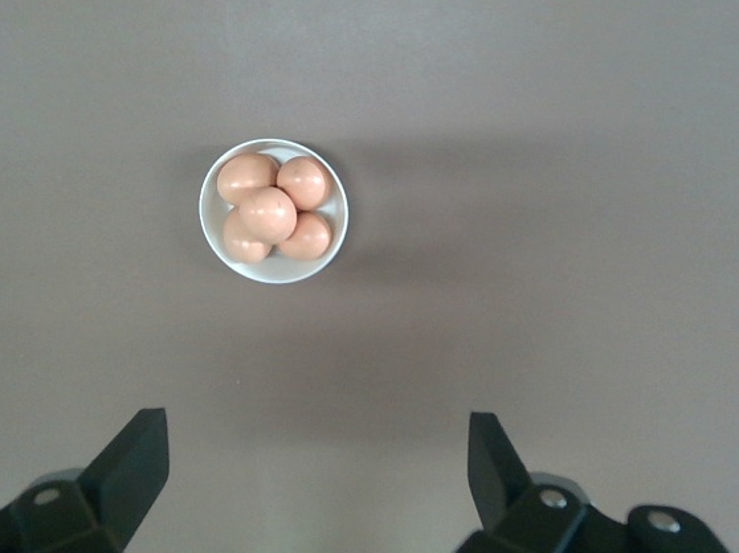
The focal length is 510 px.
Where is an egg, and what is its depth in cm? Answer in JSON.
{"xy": [246, 172], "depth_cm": 39.9}
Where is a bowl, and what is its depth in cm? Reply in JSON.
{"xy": [277, 269], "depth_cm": 43.5}
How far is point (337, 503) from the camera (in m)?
0.544
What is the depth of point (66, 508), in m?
0.102
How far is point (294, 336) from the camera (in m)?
0.490
